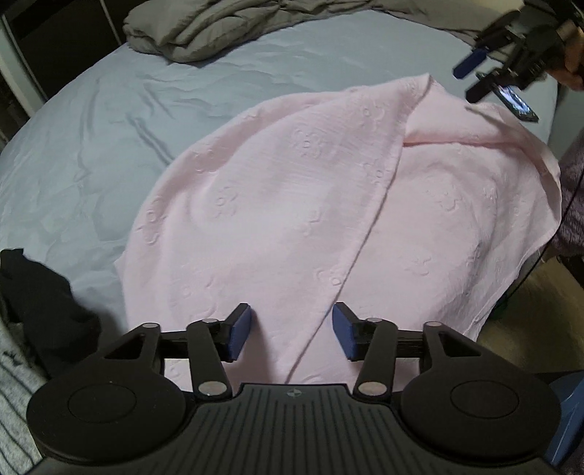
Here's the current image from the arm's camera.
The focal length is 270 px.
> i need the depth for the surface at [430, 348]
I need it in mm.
approx. 74 mm
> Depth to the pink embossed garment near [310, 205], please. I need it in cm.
approx. 20.0 cm
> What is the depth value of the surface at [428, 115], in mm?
approx. 225 mm
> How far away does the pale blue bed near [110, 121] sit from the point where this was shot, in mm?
approx. 447 mm
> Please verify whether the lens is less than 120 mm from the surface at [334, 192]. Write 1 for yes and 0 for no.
0
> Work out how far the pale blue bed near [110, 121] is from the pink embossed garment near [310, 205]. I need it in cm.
approx. 53.1 cm
